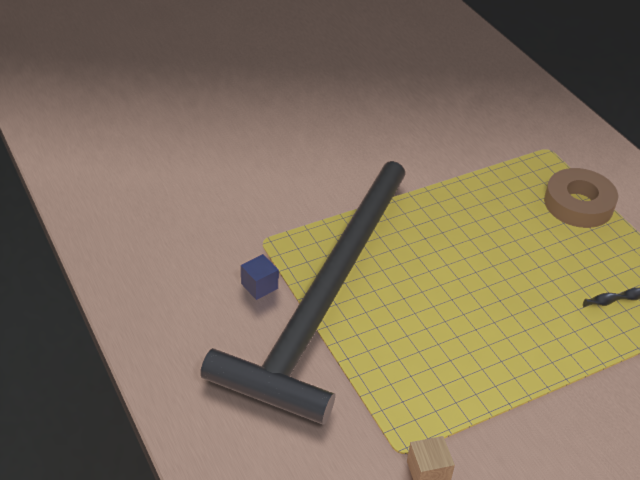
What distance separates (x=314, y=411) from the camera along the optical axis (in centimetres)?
74.4

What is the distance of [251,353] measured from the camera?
0.809 metres

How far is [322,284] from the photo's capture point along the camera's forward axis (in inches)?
32.88

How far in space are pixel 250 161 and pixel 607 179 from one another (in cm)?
37.1

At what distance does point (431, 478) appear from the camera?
0.711 m

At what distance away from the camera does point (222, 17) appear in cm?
119.8

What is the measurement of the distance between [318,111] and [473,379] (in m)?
0.399

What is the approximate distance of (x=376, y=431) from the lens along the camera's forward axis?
0.756 metres

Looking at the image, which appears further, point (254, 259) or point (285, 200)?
point (285, 200)

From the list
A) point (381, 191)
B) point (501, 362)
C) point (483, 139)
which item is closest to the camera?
point (501, 362)

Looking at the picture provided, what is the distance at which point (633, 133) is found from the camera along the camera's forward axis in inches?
89.75

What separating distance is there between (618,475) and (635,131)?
5.582 ft

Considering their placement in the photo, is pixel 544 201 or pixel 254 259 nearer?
pixel 254 259

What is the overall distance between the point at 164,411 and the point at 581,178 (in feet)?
1.594

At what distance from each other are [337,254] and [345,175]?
0.145m

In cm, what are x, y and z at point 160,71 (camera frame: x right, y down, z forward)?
(-18.9, -19.9, 110.7)

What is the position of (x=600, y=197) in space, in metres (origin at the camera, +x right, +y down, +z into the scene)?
(0.282, -0.043, 0.940)

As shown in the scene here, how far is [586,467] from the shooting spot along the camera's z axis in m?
0.739

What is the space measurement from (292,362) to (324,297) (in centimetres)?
7.5

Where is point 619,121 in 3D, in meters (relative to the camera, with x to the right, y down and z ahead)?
(0.740, -0.293, 2.313)

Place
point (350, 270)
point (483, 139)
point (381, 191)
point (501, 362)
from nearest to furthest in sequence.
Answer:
1. point (501, 362)
2. point (350, 270)
3. point (381, 191)
4. point (483, 139)

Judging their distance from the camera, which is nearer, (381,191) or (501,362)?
(501,362)

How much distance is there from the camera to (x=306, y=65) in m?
1.127
